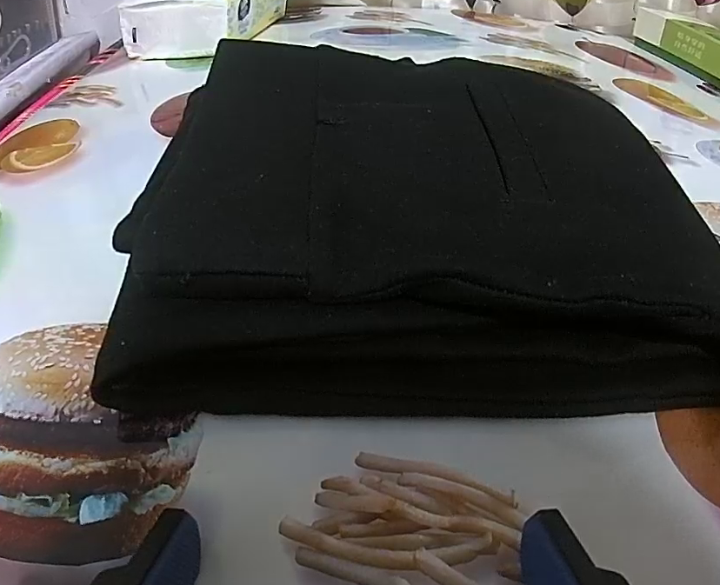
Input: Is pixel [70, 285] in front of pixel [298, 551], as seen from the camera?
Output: No
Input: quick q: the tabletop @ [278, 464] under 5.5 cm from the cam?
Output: No
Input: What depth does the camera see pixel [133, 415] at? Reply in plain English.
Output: Estimated at 14 cm.
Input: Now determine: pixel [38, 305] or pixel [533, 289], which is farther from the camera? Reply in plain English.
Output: Pixel [38, 305] is more distant.
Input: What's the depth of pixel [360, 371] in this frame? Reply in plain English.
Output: The camera is 14 cm from pixel [360, 371].
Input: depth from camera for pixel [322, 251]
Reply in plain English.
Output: Approximately 14 cm.
